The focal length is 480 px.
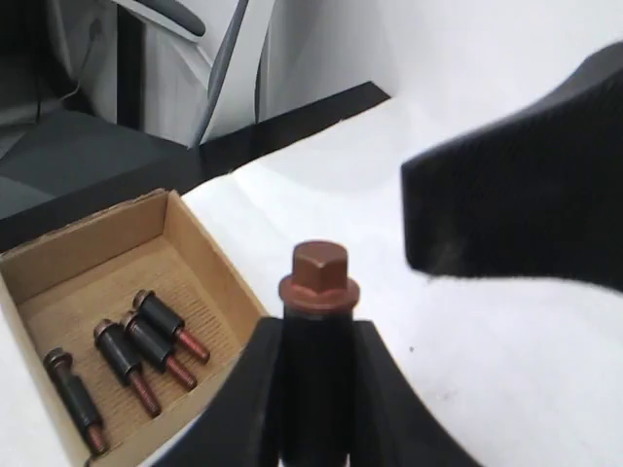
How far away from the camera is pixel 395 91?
2.190 ft

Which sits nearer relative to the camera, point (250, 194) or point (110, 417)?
point (110, 417)

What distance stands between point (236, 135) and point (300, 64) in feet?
0.794

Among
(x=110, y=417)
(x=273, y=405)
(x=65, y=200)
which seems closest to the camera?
(x=273, y=405)

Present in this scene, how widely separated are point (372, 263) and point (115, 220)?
0.769 feet

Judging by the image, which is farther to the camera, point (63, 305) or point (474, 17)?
point (474, 17)

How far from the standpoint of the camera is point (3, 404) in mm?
304

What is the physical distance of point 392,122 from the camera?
2.259 feet

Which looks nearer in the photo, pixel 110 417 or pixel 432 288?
pixel 110 417

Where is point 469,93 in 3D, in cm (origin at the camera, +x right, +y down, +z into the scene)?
(19.2, -14.6, 59.1)

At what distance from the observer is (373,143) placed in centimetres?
63.5

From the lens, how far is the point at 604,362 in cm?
43.3

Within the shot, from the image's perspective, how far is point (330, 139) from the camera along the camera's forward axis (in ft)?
2.037

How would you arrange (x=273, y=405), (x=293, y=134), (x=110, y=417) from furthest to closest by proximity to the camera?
(x=293, y=134) > (x=110, y=417) > (x=273, y=405)

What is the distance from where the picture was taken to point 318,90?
769mm

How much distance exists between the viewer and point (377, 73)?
0.679 meters

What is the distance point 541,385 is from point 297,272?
37.7 cm

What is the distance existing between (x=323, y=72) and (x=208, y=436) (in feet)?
2.353

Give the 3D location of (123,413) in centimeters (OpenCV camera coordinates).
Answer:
(-12.1, 12.9, 31.1)

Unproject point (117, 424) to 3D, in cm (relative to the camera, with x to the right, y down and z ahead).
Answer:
(-12.2, 13.3, 30.5)

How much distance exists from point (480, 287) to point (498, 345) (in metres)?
0.067

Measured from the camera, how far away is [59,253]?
362 mm

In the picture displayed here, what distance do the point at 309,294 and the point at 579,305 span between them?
47.4cm
